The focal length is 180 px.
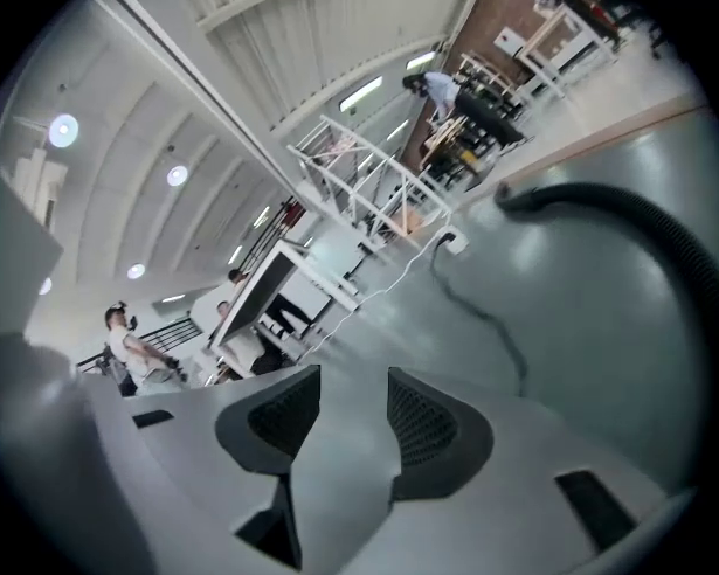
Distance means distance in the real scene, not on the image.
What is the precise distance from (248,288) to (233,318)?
11.94 inches

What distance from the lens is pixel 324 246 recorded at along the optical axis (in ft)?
22.239

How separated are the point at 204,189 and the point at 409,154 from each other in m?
7.496

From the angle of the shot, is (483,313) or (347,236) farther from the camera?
(347,236)

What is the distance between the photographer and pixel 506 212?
385 millimetres

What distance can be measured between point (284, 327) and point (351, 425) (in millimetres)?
2347

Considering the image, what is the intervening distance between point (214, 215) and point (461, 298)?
8.655 meters

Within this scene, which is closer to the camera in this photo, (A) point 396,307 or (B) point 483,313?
(B) point 483,313

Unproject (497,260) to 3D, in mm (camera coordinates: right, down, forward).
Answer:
(293, -57, 321)

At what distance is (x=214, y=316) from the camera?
475.4 centimetres

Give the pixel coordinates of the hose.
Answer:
(640, 217)

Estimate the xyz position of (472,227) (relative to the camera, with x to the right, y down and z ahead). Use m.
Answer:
(0.385, -0.203, 0.526)

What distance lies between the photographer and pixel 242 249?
826.9 cm

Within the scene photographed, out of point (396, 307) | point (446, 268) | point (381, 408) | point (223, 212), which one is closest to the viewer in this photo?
point (381, 408)

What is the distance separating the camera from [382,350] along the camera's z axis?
51.4 centimetres

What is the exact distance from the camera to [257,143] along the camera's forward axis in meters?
1.915

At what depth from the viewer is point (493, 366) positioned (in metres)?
0.195

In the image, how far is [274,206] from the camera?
7.740 meters
